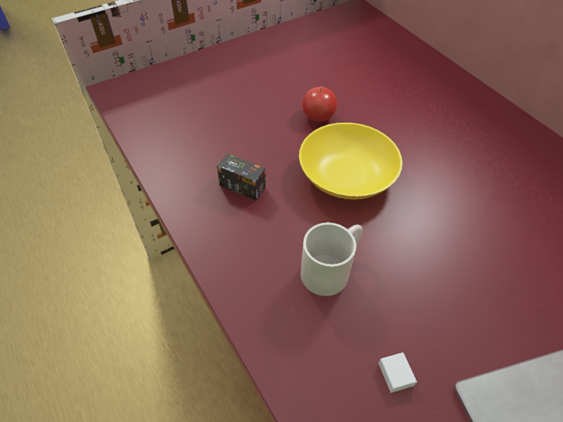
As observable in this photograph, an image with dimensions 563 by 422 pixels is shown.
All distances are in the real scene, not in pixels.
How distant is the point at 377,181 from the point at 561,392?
1.311 ft

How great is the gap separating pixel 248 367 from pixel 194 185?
33.6cm

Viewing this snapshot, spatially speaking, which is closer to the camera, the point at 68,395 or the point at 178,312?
the point at 68,395

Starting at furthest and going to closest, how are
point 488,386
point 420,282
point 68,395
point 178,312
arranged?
point 178,312
point 68,395
point 420,282
point 488,386

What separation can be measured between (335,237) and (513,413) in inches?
12.22

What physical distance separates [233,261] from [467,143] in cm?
50.2

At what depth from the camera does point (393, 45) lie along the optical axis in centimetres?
107.5

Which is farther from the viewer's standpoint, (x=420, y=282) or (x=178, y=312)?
(x=178, y=312)

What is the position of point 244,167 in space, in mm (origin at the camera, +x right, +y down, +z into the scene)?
(-61, -72, 760)

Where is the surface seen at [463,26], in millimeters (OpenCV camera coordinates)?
(384, -389, 978)

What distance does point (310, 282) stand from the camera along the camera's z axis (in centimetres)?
65.8

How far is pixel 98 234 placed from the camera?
5.140ft

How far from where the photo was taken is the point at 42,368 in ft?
4.203

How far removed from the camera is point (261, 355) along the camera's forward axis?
0.617 meters

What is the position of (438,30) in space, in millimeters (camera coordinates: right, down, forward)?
(352, -406, 1039)

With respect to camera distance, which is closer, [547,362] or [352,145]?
[547,362]

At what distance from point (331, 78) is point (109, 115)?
1.542 ft

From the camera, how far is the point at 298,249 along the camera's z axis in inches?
28.42

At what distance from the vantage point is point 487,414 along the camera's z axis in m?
0.563

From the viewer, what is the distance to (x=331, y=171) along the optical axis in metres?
0.821

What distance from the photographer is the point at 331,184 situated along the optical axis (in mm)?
802

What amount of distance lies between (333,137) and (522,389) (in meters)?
0.492

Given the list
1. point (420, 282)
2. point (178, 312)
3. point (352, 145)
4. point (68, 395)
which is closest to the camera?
point (420, 282)
